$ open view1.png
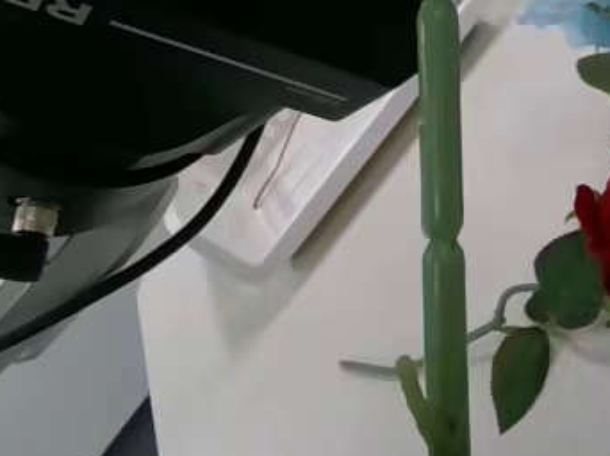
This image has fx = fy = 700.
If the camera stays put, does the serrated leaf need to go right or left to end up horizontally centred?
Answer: left
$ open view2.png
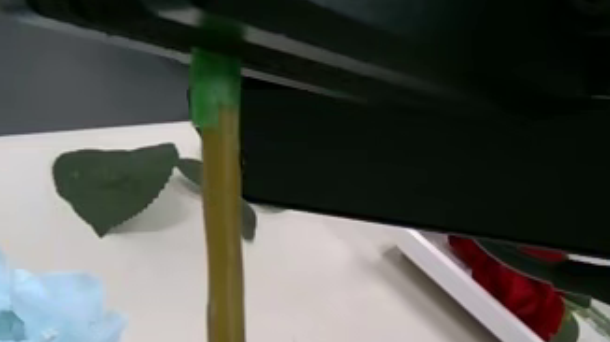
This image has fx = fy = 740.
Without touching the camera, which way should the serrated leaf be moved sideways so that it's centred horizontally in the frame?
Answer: right
